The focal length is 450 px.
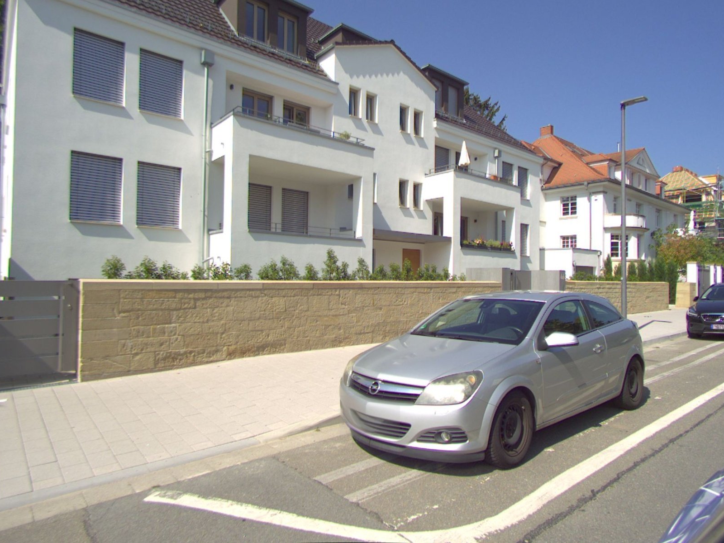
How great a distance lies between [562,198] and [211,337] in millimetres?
34544

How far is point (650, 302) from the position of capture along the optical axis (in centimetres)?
1947

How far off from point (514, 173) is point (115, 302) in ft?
71.0

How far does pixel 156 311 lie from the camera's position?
6.54 meters

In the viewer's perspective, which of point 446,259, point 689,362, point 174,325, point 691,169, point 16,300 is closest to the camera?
point 16,300

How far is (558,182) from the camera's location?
35493 mm

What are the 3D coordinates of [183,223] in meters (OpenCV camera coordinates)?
(-5.03, -1.32, 12.60)

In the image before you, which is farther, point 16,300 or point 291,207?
point 291,207

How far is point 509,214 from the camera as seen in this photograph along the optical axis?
833 inches

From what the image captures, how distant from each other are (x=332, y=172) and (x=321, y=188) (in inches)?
76.4

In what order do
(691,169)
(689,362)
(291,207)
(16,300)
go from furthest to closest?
(691,169) → (291,207) → (689,362) → (16,300)

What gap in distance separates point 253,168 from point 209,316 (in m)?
7.85

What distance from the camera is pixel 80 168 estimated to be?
36.3 ft

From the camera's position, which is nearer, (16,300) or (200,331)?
(16,300)

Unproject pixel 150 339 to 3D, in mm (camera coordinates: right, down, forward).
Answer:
(-3066, 943, 6470)

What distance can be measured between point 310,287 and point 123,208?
6469 mm

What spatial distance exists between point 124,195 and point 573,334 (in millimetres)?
10958

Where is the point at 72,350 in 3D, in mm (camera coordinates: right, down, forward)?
(-3902, 1026, 5999)

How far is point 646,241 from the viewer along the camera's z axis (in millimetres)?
34144

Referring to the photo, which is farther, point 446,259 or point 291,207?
point 446,259

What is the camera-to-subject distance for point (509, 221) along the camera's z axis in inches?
833

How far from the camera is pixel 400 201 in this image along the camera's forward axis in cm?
1884

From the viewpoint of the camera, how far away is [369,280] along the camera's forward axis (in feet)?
30.9
